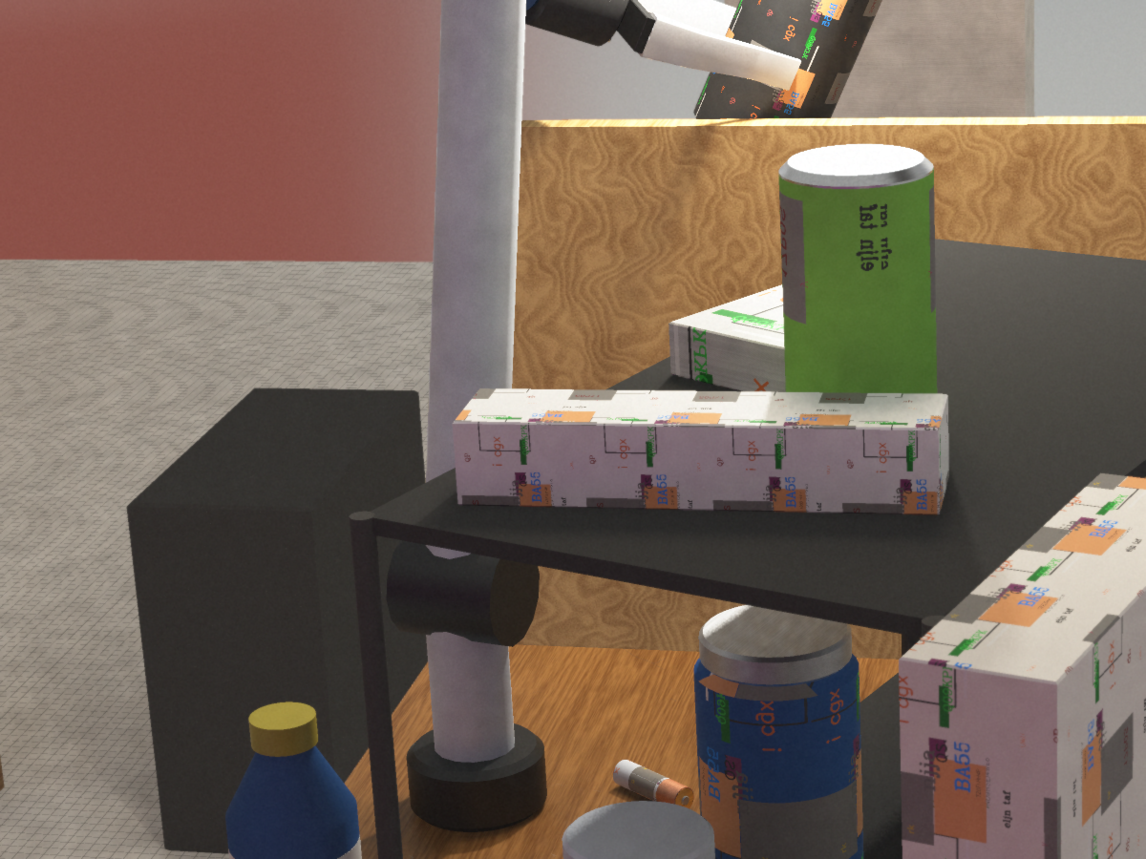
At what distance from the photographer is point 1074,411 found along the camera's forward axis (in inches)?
48.79

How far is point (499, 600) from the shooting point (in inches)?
56.35

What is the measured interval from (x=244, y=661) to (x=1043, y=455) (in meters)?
2.241

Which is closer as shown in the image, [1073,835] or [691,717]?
[1073,835]

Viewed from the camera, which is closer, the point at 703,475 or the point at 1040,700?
the point at 1040,700

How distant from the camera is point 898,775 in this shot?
58.52 inches

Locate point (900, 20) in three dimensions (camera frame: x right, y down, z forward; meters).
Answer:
(0.454, -0.567, 3.872)

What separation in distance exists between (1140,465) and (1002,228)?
0.553 metres

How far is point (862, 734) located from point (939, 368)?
0.301m

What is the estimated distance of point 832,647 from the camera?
1.318 metres

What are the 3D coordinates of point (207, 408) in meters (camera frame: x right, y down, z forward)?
(-0.676, -0.038, 5.163)

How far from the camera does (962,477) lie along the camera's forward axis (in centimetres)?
116.5

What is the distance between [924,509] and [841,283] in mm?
112

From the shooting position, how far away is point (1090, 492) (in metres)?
1.062

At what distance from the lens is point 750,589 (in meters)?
1.062

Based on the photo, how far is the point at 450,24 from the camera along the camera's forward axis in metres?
1.407

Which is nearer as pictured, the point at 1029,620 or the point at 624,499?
the point at 1029,620
